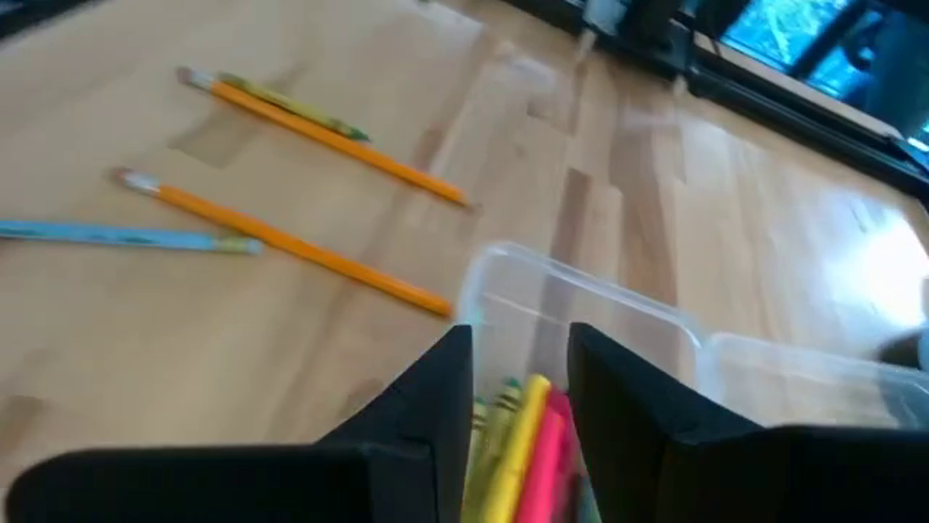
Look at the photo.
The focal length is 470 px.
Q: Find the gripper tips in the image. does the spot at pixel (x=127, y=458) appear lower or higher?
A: lower
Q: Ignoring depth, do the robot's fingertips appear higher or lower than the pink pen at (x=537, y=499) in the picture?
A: higher
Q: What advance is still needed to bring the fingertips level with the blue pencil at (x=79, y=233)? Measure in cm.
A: about 9.1 cm
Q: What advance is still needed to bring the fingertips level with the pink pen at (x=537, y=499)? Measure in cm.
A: about 3.8 cm
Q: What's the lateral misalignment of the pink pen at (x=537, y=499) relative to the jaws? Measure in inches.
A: right by 0.5 in
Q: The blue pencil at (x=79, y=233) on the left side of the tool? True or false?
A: true
